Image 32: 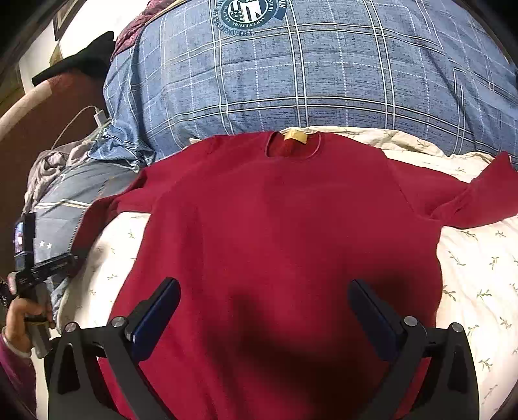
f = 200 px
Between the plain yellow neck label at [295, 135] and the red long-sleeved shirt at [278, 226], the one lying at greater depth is the plain yellow neck label.
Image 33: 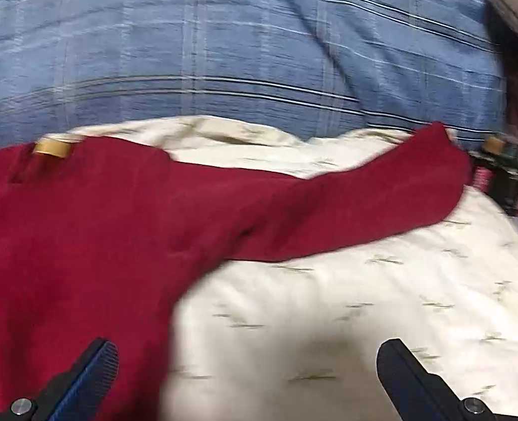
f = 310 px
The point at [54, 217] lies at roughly 0.205 m from the camera.
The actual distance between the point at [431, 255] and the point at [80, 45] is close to 0.418 m.
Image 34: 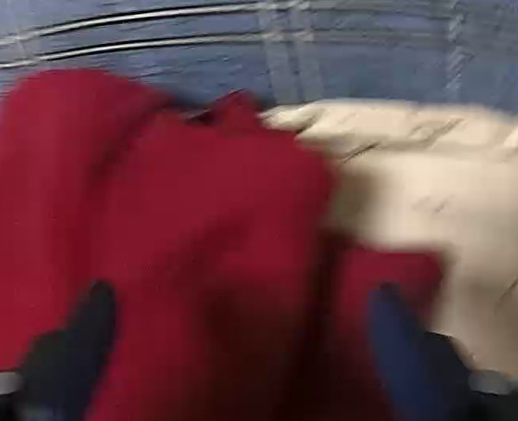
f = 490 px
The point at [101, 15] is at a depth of 0.235 m.
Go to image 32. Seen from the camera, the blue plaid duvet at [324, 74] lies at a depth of 0.259 m.
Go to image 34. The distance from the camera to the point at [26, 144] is 0.223 m.
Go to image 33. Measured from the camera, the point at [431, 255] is 0.215 m away.
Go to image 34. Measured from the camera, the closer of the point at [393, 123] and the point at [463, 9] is the point at [463, 9].
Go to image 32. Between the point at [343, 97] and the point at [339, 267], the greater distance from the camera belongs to the point at [343, 97].
